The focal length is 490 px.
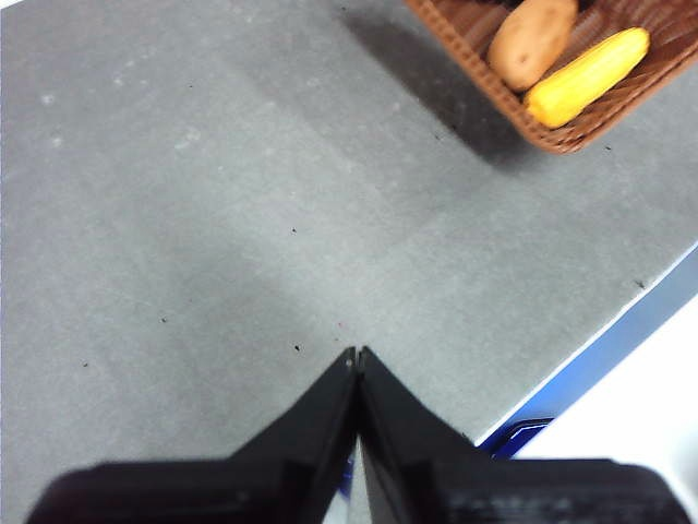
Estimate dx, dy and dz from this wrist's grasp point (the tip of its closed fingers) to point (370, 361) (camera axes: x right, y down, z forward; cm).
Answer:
(0.3, -0.3, -1.4)

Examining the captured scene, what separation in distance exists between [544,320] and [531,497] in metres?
0.412

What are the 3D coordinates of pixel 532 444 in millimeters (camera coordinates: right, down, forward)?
(159, 165, 450)

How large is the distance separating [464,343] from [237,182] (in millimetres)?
279

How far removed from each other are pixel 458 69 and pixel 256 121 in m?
0.240

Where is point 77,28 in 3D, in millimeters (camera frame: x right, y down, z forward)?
(-355, -298, 632)

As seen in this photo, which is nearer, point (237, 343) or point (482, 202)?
point (237, 343)

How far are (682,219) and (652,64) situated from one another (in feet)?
0.488

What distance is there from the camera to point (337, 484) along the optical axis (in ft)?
0.321

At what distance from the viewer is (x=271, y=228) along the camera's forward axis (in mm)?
487

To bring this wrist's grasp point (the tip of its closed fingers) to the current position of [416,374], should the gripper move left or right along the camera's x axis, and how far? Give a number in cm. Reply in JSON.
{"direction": "right", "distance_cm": 5.0}

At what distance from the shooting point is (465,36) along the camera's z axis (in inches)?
21.71

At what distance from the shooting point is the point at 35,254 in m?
0.478

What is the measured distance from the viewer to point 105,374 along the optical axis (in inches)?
16.62

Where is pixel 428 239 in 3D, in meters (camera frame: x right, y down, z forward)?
(0.068, -0.022, 0.477)

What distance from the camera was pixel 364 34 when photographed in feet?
2.006

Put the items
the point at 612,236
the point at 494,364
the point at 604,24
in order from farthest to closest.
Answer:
the point at 604,24, the point at 612,236, the point at 494,364

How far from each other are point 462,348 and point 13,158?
0.509 metres

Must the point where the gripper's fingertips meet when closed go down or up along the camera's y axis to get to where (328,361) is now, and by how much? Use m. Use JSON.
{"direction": "down", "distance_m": 0.058}

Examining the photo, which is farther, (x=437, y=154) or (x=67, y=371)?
(x=437, y=154)

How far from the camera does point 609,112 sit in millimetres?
417

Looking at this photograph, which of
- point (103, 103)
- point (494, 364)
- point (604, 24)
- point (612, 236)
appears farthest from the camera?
point (103, 103)

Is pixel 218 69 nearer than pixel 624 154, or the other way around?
pixel 624 154

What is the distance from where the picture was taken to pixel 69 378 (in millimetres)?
422

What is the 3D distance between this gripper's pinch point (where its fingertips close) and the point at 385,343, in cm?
30.2

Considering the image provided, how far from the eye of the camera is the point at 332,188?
50.8 cm

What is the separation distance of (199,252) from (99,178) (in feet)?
0.483
